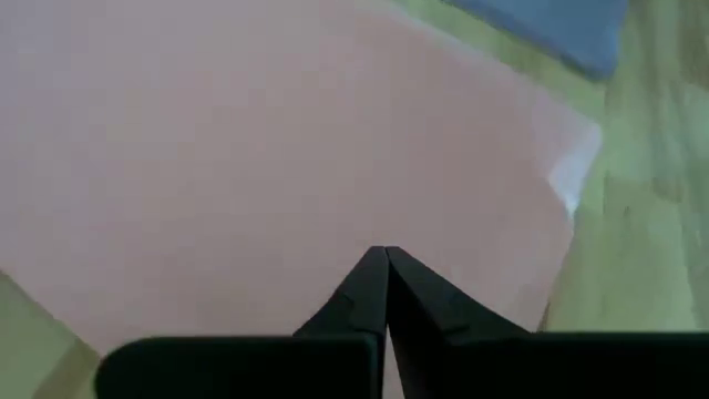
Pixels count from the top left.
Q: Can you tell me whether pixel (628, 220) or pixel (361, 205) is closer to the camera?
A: Pixel (361, 205)
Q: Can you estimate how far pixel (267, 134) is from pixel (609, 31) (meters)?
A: Approximately 0.263 m
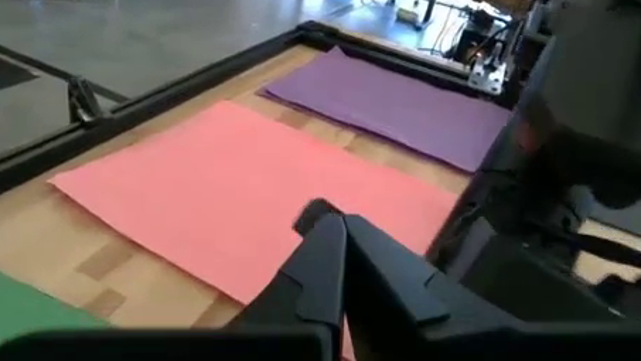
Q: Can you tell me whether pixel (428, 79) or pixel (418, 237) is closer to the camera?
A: Pixel (418, 237)
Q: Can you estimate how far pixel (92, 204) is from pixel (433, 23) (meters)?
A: Approximately 3.636 m
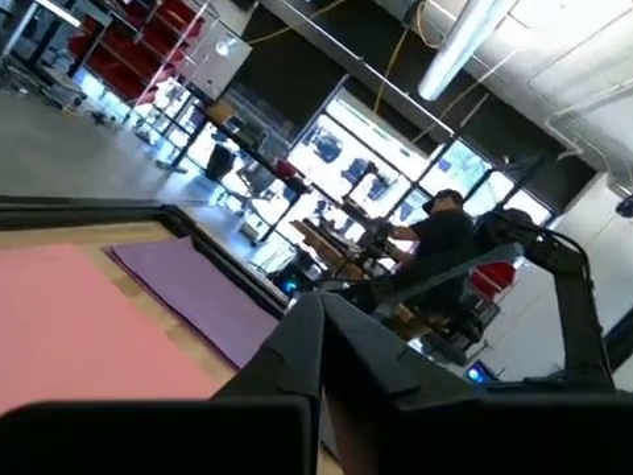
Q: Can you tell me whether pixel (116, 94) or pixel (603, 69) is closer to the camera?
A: Pixel (603, 69)
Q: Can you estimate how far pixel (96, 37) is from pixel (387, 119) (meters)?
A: Approximately 3.217 m
